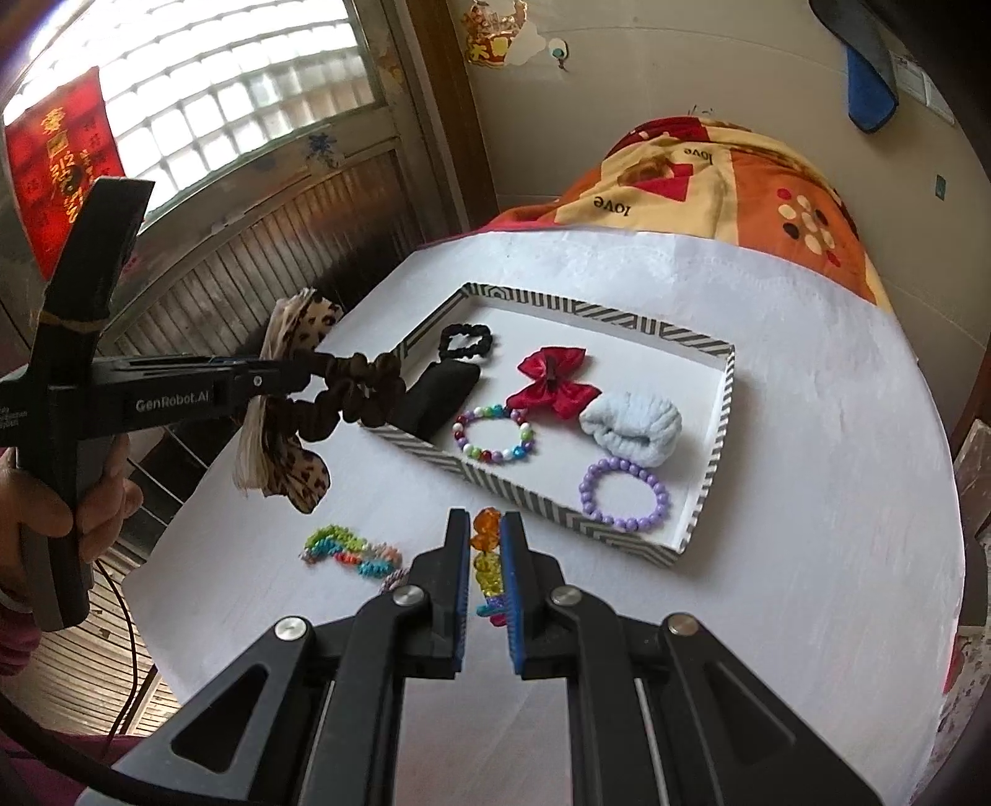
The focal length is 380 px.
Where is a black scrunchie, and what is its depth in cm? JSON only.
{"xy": [464, 341], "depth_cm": 44.0}
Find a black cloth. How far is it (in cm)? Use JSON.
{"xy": [442, 396], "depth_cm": 35.1}
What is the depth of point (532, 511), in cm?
28.7
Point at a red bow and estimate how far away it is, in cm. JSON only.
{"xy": [550, 380], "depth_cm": 33.8}
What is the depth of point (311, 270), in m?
0.56
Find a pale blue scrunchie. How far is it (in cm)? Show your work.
Pixel: (632, 427)
Edge pixels: (617, 457), (642, 394)
Size in pixels = sqrt((642 - 617)**2 + (457 - 394)**2) = 68 px
True size ~ 5.4 cm
Distance from the camera = focal length * true size / size in pixels = 380 * 5.4 / 68 = 30.2 cm
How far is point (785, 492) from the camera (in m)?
0.24
